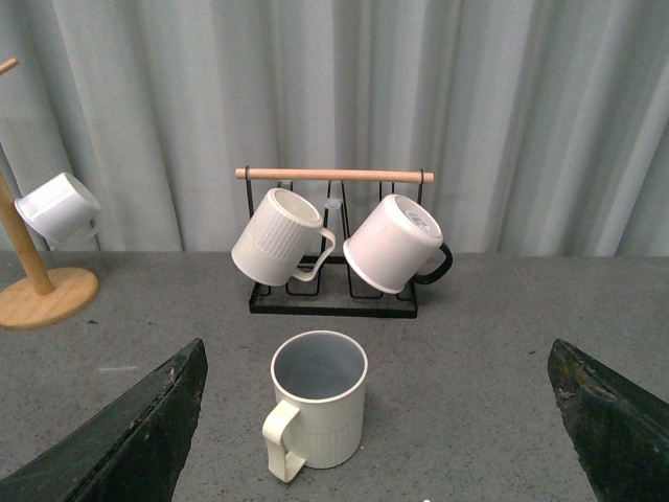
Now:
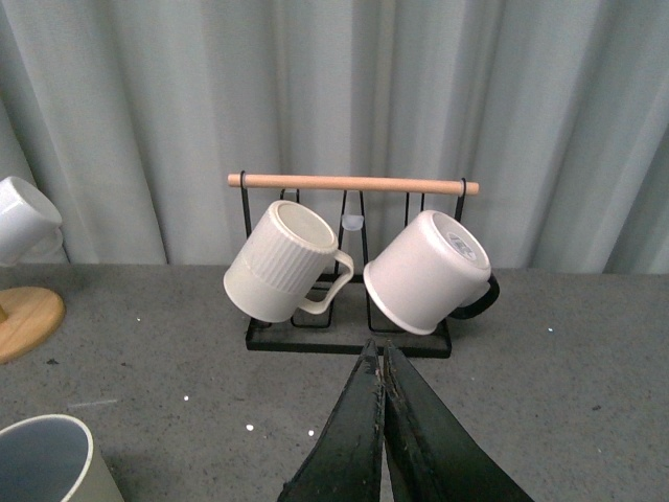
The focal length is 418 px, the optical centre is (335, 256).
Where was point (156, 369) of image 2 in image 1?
[176, 327]
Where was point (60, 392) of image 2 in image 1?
[100, 343]
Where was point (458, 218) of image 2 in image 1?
[418, 201]
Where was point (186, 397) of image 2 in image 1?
hidden
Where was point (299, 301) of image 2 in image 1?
[292, 269]
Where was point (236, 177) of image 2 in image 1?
[242, 171]
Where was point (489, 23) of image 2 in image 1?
[445, 48]
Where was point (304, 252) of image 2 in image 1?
[295, 225]
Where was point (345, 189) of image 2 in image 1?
[329, 180]
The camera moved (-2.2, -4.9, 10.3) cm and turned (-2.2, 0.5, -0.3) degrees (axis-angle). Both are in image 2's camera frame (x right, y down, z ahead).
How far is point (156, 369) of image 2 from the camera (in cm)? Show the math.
In image 1: (176, 327)
Lens distortion: small
Without the rotation = (176, 327) rotated by (2.2, -0.5, 0.3) degrees = (172, 310)
Parallax in y = 310 − 369 = -59 px
Pixels from centre = 310 − 256 = 54 px
Depth = (focal length × move down − pixels from centre × move ahead) / parallax = (418 × (-4.9) − 54 × 10.3) / (-59) = (-2048.2 − 556.2) / (-59) = -2604.4 / (-59) = 44.1 cm
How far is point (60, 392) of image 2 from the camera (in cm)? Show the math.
In image 1: (100, 343)
Lens distortion: small
Without the rotation = (100, 343) rotated by (2.2, -0.5, 0.3) degrees = (96, 326)
Parallax in y = 326 − 392 = -66 px
Pixels from centre = 326 − 256 = 70 px
Depth = (focal length × move down − pixels from centre × move ahead) / parallax = (418 × (-4.9) − 70 × 10.3) / (-66) = (-2048.2 − 721) / (-66) = -2769.2 / (-66) = 42.0 cm
